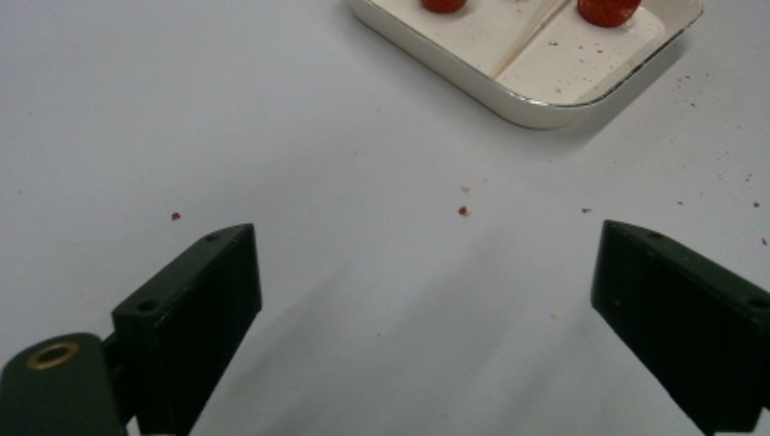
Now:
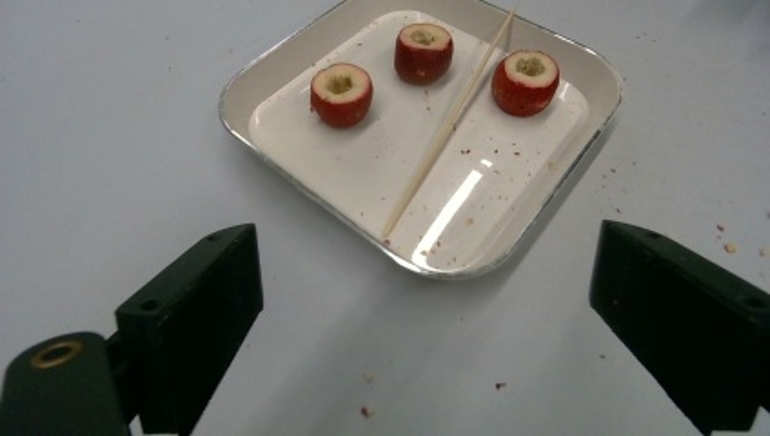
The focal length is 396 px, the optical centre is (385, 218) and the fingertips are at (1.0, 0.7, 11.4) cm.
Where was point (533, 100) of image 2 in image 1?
[619, 5]
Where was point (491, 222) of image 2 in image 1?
[577, 94]
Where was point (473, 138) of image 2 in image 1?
[559, 36]
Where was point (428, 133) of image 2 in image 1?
[519, 26]
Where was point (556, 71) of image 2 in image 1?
out of view
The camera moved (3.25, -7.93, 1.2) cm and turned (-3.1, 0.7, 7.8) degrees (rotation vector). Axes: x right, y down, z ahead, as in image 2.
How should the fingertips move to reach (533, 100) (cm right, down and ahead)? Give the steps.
Match in image 1: (619, 5)
Lens distortion: small
Corrected for the turn = (619, 5) rotated by (3.1, -0.7, -7.8) degrees = (587, -53)
Parallax in y = -53 − 100 = -153 px
Pixels from centre = -53 − 218 = -271 px
Depth = (focal length × move down − pixels from centre × move ahead) ÷ parallax = (396 × (-7.93) − (-271) × 1.2) ÷ (-153) = (-3140.28 − (-325.2)) ÷ (-153) = -2815.08 ÷ (-153) = 18.4 cm
Right of the camera = (x − centre x) × depth ÷ focal length = (533 − 385) × 18.4 ÷ 396 = 6.9 cm
Down from the camera = (y − centre y) × depth ÷ focal length = (100 − 218) × 18.4 ÷ 396 = -5.5 cm
Offset = (right, down, depth) − fingertips = (6.9, -5.5, 18.4) − (1.0, 0.7, 11.4) = (5.9, -6.2, 7.0) cm
Between the fingers? no
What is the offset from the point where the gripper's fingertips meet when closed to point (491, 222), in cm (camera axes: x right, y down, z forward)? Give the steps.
Match in image 1: (577, 94)
Lens distortion: small
Corrected for the turn = (577, 94) rotated by (3.1, -0.7, -7.8) degrees = (555, 46)
Parallax in y = 46 − 222 = -176 px
Pixels from centre = 46 − 218 = -172 px
Depth = (focal length × move down − pixels from centre × move ahead) ÷ parallax = (396 × (-7.93) − (-172) × 1.2) ÷ (-176) = (-3140.28 − (-206.4)) ÷ (-176) = -2933.88 ÷ (-176) = 16.7 cm
Right of the camera = (x − centre x) × depth ÷ focal length = (491 − 385) × 16.7 ÷ 396 = 4.5 cm
Down from the camera = (y − centre y) × depth ÷ focal length = (222 − 218) × 16.7 ÷ 396 = 0.2 cm
Offset = (right, down, depth) − fingertips = (4.5, 0.2, 16.7) − (1.0, 0.7, 11.4) = (3.5, -0.5, 5.3) cm
Between the fingers? no
